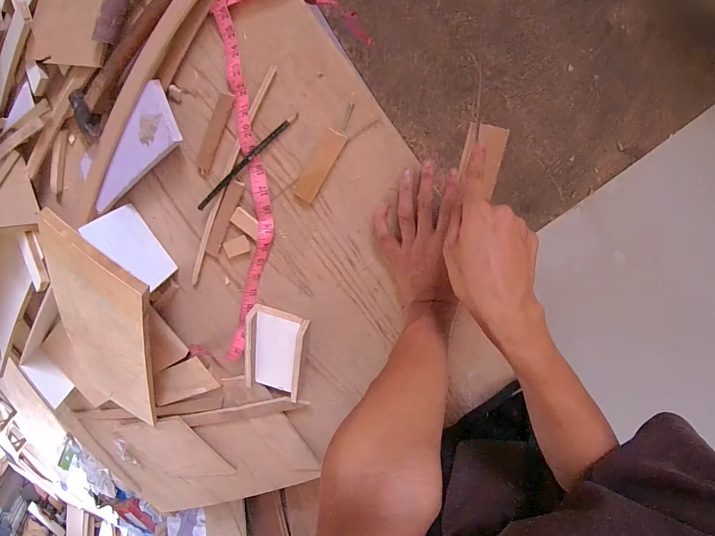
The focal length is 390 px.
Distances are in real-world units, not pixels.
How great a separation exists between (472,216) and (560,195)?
0.935m

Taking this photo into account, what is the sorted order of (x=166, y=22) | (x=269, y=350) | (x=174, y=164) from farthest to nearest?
(x=269, y=350), (x=174, y=164), (x=166, y=22)

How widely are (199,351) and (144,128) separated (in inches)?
13.05

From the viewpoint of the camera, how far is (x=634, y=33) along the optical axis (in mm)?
816

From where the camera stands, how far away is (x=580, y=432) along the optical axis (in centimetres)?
28.6

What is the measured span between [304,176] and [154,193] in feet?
0.728

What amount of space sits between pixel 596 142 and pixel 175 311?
1.187 meters

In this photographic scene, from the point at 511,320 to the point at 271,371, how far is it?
1.231ft

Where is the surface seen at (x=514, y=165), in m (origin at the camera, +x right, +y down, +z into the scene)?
(0.461, -0.306, 1.067)

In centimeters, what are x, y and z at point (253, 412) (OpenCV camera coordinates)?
(-17.7, 23.4, 59.4)

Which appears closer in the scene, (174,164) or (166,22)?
(166,22)

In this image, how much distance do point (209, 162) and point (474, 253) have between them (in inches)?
13.19

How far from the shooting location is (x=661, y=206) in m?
0.916

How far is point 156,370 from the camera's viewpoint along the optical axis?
1.861 feet

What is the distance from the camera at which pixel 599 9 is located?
82.1 centimetres

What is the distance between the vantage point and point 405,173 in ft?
1.374

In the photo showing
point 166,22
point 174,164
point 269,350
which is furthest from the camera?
point 269,350

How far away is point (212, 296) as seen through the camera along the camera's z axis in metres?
0.532

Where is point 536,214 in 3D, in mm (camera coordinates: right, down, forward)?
(542, -161, 1102)

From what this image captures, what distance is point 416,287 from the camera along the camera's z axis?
0.438 metres

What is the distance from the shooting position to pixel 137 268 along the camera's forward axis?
471mm

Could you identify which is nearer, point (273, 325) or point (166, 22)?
point (166, 22)
